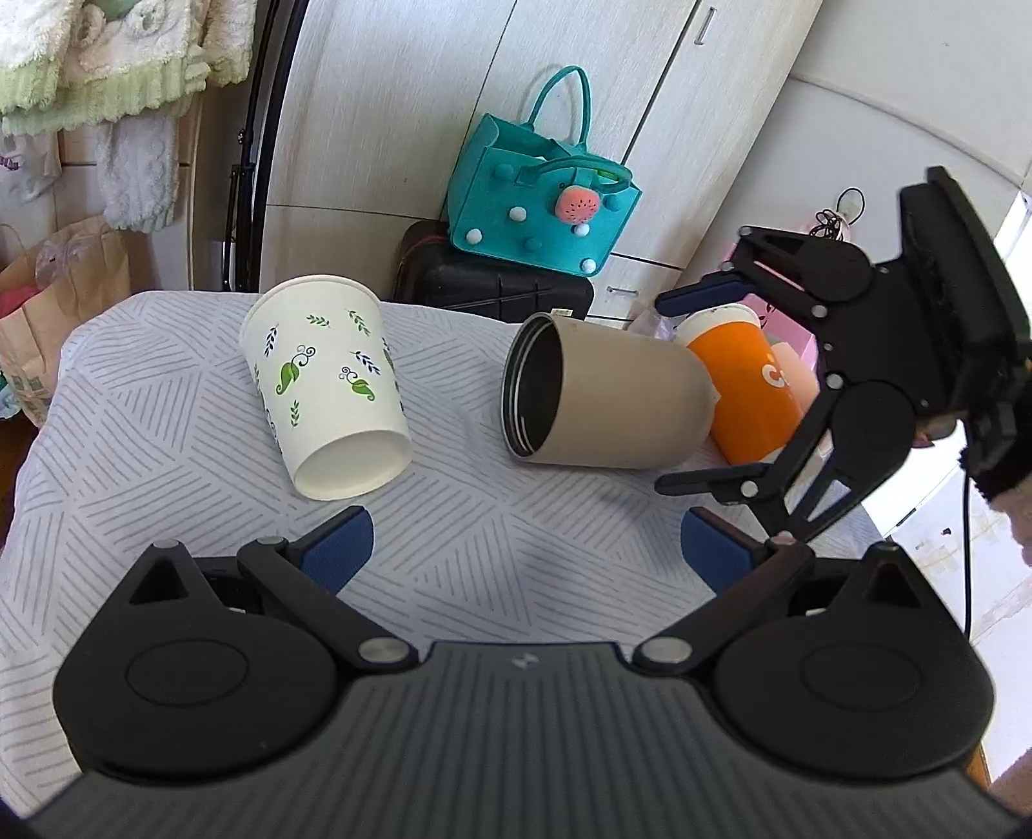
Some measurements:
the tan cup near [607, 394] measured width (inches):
3
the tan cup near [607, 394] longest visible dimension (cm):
12
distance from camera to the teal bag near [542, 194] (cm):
71
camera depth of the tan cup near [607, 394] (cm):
22
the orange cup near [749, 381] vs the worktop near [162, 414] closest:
worktop
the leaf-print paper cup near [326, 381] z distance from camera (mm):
171
